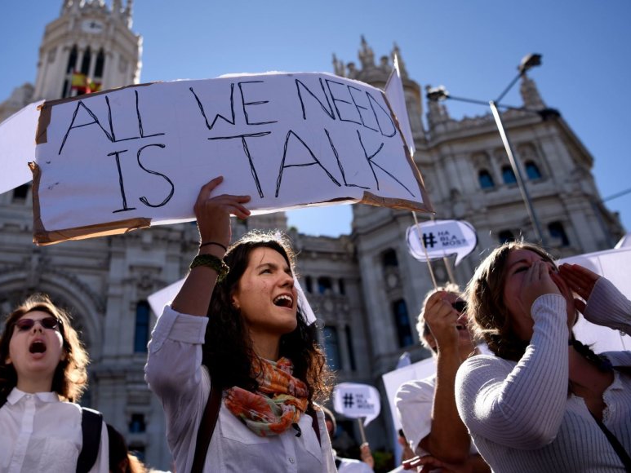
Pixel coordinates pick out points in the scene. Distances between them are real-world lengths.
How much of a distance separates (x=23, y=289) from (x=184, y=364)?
76.2 ft

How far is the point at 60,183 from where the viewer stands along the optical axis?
3.02 metres

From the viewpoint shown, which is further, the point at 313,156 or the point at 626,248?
the point at 626,248

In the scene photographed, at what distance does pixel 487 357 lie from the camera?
8.61ft

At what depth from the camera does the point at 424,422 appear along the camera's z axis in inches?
148

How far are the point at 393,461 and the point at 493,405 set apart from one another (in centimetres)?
1942

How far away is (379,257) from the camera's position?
85.8ft

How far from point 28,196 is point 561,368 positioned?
2705cm

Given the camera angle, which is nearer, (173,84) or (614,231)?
(173,84)

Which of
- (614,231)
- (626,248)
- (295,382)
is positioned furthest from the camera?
(614,231)

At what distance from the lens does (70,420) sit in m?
3.32

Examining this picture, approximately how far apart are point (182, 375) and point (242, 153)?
1571 mm

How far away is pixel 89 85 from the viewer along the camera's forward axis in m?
29.4

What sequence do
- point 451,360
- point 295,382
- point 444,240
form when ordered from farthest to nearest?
point 444,240 → point 451,360 → point 295,382

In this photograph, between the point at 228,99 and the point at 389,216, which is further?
the point at 389,216

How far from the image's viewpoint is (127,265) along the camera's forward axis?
2316cm

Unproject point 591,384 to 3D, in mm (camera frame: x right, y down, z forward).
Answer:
(1298, 699, 2585)

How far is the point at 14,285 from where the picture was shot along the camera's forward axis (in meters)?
21.8

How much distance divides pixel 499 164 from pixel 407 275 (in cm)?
770

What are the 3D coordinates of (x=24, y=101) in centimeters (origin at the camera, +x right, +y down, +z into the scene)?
(-1778, -825, 3146)

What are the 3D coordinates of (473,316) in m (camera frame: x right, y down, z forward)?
(0.89, 0.46, 3.07)

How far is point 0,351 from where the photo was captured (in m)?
3.60

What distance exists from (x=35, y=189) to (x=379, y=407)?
554 inches
